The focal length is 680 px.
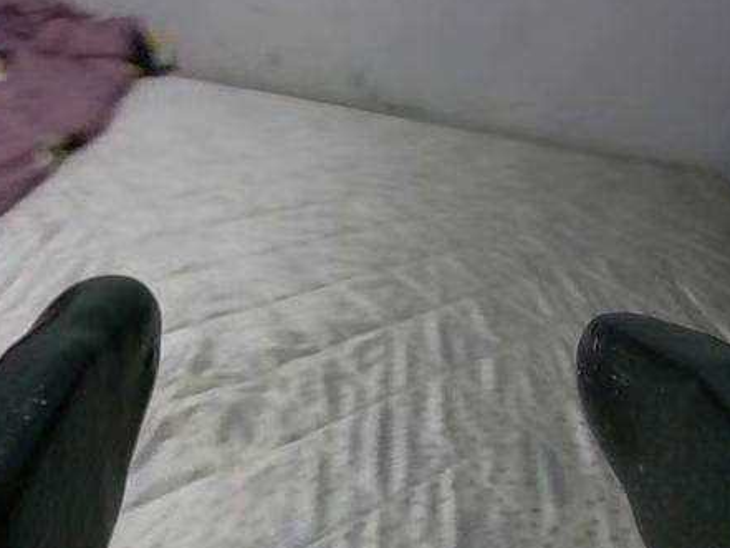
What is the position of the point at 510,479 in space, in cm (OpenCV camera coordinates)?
(12.9, 18.4, 60.6)

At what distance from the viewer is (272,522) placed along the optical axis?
51.8cm

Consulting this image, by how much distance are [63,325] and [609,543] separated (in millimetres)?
586

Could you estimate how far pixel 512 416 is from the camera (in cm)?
68.0

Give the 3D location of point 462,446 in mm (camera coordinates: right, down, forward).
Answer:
(90, 160, 629)

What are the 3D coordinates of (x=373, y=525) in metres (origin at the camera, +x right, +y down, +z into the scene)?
(0.006, 0.200, 0.534)

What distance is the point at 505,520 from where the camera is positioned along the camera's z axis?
0.565 m

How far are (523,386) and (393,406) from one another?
0.520 ft

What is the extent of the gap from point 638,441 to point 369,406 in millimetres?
573

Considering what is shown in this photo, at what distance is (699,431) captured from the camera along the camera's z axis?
76mm

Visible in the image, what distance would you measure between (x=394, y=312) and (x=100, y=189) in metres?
0.453

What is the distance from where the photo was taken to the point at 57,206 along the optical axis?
2.829 feet

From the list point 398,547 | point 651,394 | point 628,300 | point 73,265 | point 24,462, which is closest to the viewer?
point 24,462

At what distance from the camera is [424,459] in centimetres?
60.7

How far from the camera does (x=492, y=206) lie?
1.118m

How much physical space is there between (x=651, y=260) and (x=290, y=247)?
0.567 m

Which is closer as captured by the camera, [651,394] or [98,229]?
[651,394]

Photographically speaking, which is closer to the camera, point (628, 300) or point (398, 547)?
point (398, 547)

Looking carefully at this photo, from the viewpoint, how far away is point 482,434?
0.650 m

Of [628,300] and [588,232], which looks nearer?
[628,300]

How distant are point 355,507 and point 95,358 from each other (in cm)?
50.4

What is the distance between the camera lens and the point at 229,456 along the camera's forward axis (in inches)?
22.22

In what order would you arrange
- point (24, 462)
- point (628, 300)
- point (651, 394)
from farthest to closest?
1. point (628, 300)
2. point (651, 394)
3. point (24, 462)
